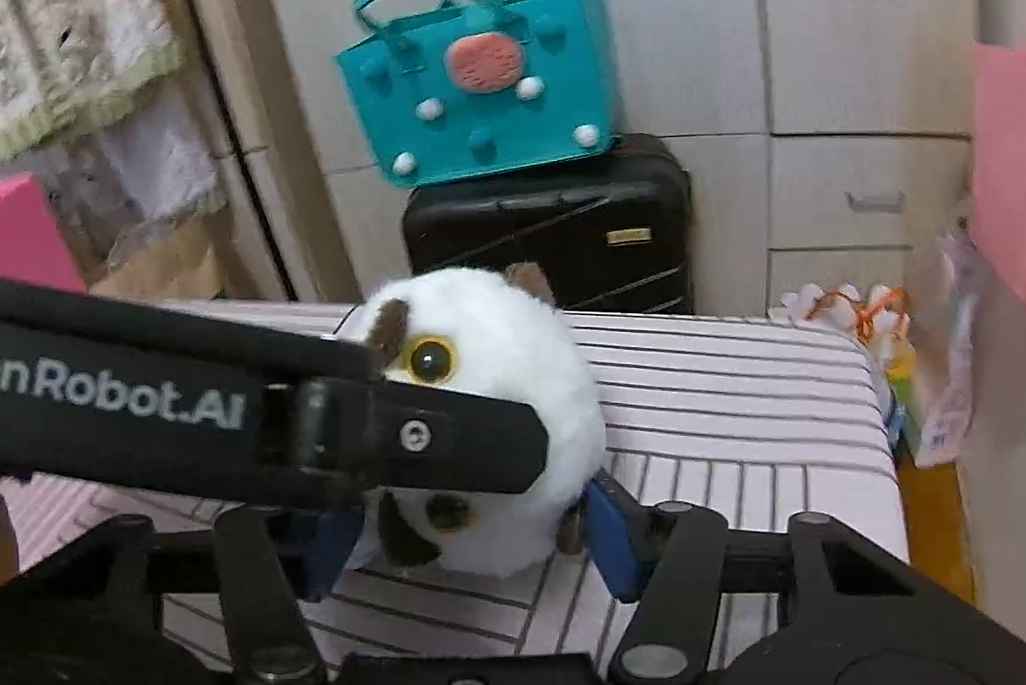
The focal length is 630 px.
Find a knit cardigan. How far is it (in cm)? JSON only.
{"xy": [17, 22], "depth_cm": 71.6}
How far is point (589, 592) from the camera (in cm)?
15.4
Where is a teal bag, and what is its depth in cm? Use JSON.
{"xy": [491, 83], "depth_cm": 66.2}
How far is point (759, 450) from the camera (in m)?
0.181
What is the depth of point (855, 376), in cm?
19.6
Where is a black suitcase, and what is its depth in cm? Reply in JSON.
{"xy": [604, 224], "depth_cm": 70.4}
